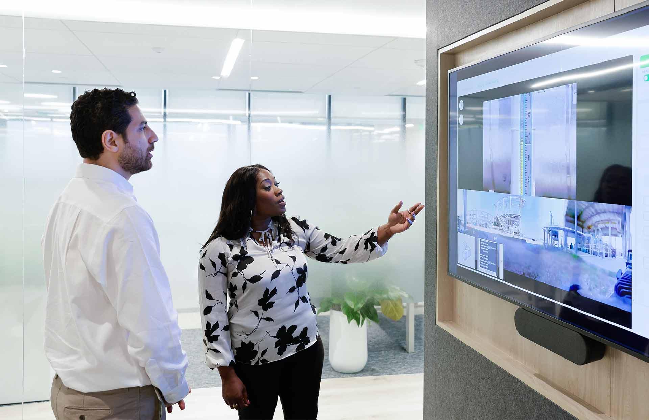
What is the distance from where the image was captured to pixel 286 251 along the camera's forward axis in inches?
75.7

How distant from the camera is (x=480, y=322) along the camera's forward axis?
2.01m

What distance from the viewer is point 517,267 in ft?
5.40

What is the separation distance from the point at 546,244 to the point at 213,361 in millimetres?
1172

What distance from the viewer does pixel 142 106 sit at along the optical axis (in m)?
3.09

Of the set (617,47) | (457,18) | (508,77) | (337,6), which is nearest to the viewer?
(617,47)

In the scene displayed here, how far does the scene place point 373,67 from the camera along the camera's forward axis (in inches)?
130

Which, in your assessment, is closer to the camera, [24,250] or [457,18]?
[457,18]

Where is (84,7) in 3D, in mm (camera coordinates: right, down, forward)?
(-1428, -1204, 2957)

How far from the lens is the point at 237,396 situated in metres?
1.77

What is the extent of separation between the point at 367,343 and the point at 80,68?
2.56 m

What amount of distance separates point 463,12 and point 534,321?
1245 millimetres

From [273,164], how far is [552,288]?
6.85 feet

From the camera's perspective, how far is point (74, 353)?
1370mm

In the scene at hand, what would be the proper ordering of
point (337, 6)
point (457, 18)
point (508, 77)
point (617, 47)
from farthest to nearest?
point (337, 6) → point (457, 18) → point (508, 77) → point (617, 47)

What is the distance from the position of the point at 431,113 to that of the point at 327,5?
3.70ft

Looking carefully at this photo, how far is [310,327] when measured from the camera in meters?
1.90

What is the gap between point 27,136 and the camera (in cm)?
299

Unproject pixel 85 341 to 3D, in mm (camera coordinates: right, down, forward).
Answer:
(-646, 356, 1344)

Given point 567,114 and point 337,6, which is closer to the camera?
point 567,114

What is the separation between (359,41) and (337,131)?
1.93ft

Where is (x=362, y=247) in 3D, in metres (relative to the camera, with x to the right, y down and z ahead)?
(0.16, 0.16, 2.08)

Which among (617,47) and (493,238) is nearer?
(617,47)
